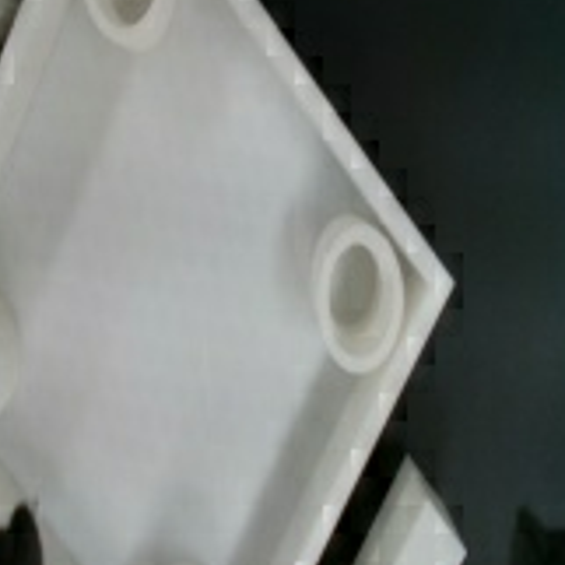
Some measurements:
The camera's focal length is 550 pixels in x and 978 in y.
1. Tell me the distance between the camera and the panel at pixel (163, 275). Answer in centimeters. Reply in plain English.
The depth is 23.8cm.
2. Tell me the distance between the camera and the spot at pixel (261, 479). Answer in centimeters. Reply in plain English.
The depth is 24.8cm.
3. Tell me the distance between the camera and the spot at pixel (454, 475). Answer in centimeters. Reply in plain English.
The depth is 25.4cm.
